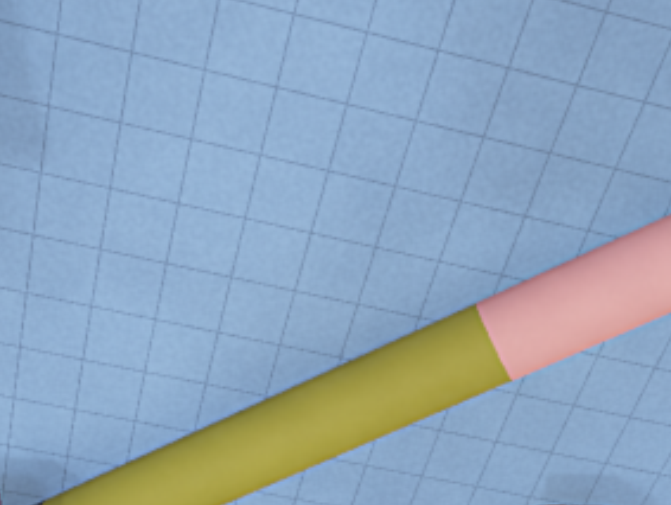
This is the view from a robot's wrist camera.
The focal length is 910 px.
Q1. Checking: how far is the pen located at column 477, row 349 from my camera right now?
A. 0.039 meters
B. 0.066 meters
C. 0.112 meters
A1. C

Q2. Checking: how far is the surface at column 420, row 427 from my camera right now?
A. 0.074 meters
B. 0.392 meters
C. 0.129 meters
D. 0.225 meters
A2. C

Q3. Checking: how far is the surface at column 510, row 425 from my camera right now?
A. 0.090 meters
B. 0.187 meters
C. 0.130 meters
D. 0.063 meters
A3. C

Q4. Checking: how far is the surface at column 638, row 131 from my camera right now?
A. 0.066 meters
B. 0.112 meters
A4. B

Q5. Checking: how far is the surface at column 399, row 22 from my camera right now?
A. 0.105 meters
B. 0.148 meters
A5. A

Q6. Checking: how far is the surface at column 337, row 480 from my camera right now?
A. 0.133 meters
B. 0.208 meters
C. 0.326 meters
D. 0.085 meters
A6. A

